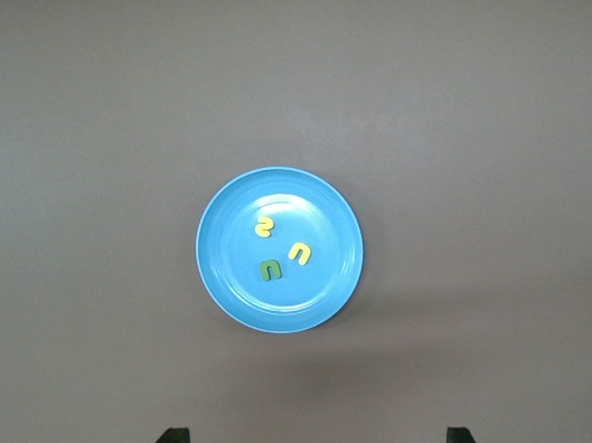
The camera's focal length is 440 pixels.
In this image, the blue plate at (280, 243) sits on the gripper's left.
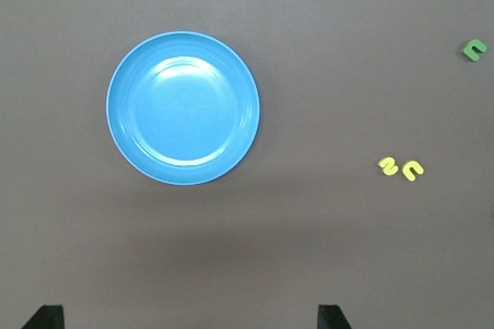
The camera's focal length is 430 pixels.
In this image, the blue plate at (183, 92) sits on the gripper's left.
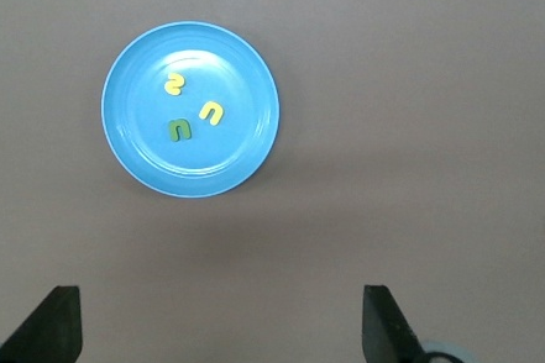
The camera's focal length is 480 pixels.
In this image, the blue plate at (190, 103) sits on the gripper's left.
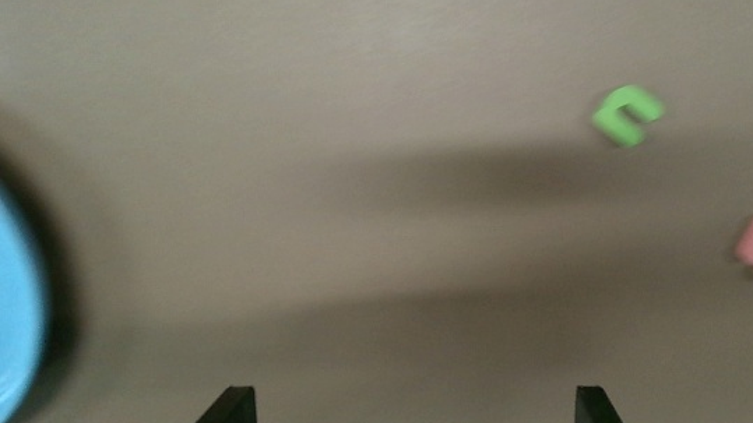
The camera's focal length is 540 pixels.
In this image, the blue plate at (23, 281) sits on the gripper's left.
